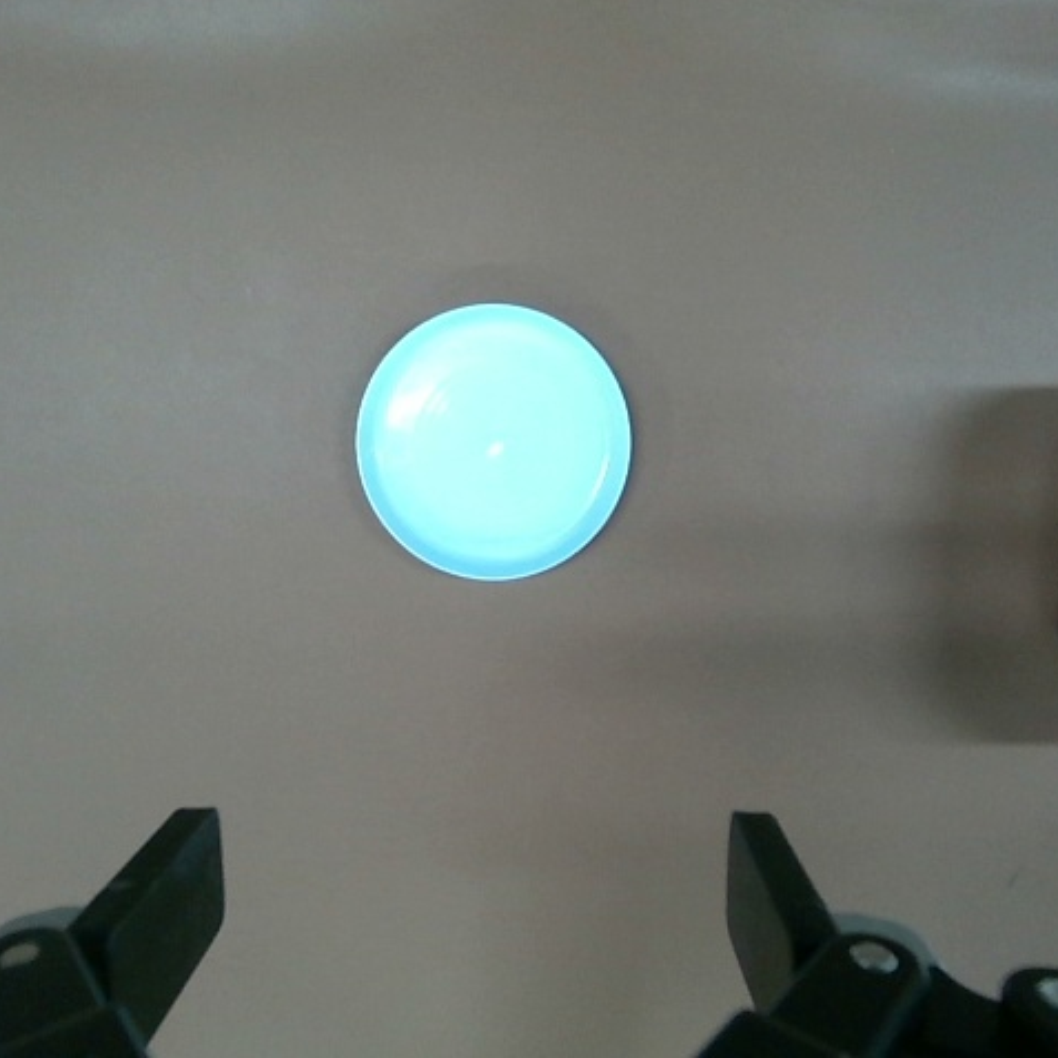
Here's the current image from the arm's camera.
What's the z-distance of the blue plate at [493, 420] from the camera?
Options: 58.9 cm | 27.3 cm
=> 58.9 cm
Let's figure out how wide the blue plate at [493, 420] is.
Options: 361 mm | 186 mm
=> 186 mm
